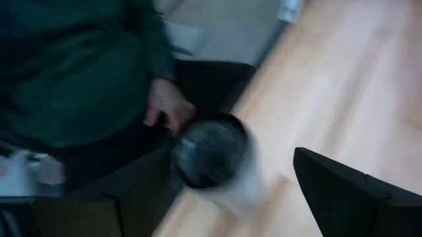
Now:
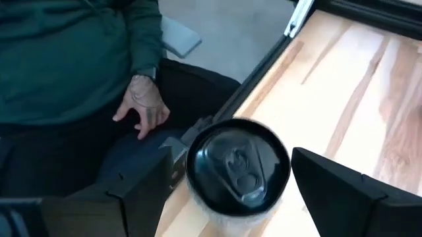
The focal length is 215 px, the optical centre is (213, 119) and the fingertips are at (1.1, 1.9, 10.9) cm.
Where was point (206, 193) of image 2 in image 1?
[192, 181]
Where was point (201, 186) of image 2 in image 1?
[186, 176]
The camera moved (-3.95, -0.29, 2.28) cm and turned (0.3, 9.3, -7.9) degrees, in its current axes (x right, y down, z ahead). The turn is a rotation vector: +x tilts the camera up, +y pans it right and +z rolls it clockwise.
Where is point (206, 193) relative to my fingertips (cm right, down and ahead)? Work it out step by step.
Same point in image 1: (192, 181)
Lens distortion: small
With the camera's turn undone = (192, 181) rotated by (-0.3, -9.3, 7.9) degrees = (147, 178)
Parallax in x = 147 - 206 = -59 px
Pixels from centre = 147 - 213 = -66 px
Depth = (focal length · move right - pixels from centre · move ahead) / parallax = (215 · (-3.95) - (-66) · 2.28) / (-59) = (-849.25 - (-150.48)) / (-59) = -698.77 / (-59) = 11.8 cm
Right of the camera = (x - centre x) · depth / focal length = (206 - 213) · 11.8 / 215 = -0.4 cm
Down from the camera = (y - centre y) · depth / focal length = (193 - 119) · 11.8 / 215 = 4.1 cm
From the fingertips = (right, down, depth) - fingertips = (-0.4, 4.1, 11.8) - (1.1, 1.9, 10.9) = (-1.5, 2.2, 0.9) cm
Between the fingers? no
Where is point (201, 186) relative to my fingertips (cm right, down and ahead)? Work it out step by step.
Same point in image 1: (186, 176)
Lens distortion: small
With the camera's turn undone = (186, 176) rotated by (-0.3, -9.3, 7.9) degrees = (141, 172)
Parallax in x = 141 - 201 = -60 px
Pixels from centre = 141 - 213 = -72 px
Depth = (focal length · move right - pixels from centre · move ahead) / parallax = (215 · (-3.95) - (-72) · 2.28) / (-60) = (-849.25 - (-164.16)) / (-60) = -685.09 / (-60) = 11.4 cm
Right of the camera = (x - centre x) · depth / focal length = (201 - 213) · 11.4 / 215 = -0.6 cm
Down from the camera = (y - centre y) · depth / focal length = (186 - 119) · 11.4 / 215 = 3.6 cm
From the fingertips = (right, down, depth) - fingertips = (-0.6, 3.6, 11.4) - (1.1, 1.9, 10.9) = (-1.7, 1.7, 0.5) cm
Between the fingers? maybe
